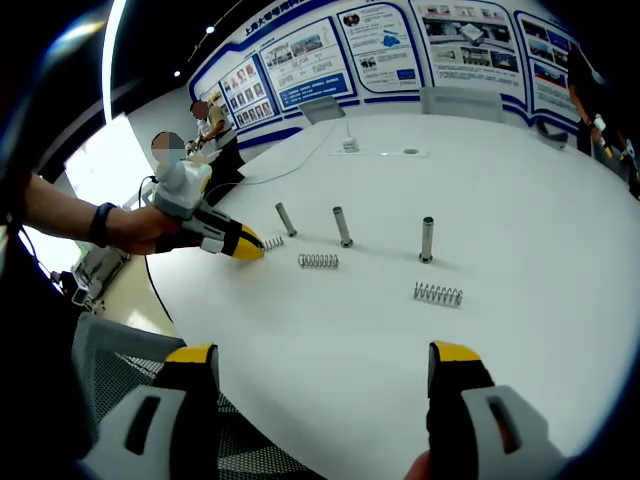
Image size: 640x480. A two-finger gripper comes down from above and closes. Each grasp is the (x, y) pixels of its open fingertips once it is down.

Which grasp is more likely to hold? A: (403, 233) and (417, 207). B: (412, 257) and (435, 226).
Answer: B

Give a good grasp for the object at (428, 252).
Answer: [[418, 250], [433, 233]]

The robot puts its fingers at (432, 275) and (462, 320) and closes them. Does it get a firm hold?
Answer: Yes

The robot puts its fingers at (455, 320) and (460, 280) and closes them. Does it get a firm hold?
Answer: Yes

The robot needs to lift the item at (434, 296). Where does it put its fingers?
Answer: [[409, 291], [465, 296]]

